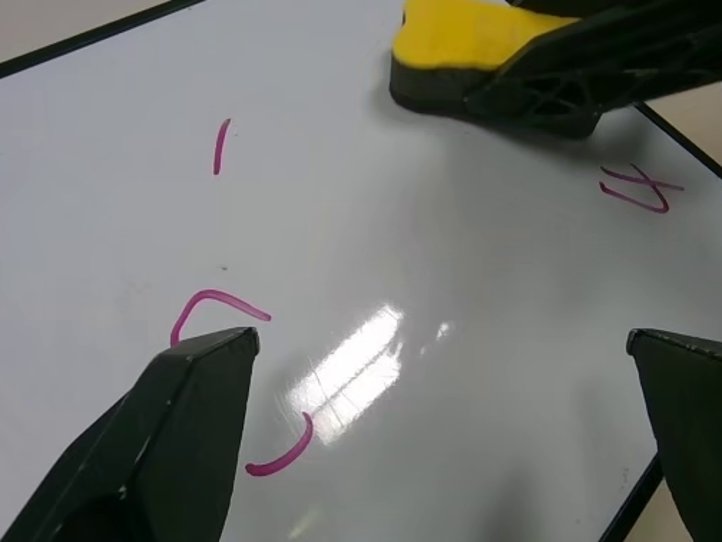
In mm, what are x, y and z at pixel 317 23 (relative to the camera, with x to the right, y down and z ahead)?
(-15, -84, 197)

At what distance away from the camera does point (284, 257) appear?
0.152m

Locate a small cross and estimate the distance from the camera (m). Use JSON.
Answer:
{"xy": [639, 188], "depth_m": 0.187}

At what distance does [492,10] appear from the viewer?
0.178 m

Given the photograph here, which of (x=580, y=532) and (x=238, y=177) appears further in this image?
(x=238, y=177)

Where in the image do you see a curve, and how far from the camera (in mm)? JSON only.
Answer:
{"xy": [290, 455], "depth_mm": 128}

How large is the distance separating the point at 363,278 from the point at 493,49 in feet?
0.264

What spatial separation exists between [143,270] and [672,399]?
0.395 feet

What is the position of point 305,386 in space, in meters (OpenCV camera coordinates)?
(-0.013, 0.028, 0.136)

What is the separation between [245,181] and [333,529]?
3.72 inches

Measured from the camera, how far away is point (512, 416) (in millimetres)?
140

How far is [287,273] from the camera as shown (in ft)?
0.492

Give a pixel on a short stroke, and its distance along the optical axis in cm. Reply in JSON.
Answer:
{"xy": [218, 146], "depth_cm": 16.6}

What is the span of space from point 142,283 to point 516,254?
10.2 cm

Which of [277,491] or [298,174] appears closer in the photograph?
[277,491]

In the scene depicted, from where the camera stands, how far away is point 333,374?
0.455ft

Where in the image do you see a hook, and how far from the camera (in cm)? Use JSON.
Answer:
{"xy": [208, 293], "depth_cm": 14.4}

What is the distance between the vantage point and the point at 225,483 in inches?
3.40

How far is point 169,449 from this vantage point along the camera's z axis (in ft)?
0.222

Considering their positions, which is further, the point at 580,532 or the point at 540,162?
the point at 540,162

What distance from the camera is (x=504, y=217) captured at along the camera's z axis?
17.1cm
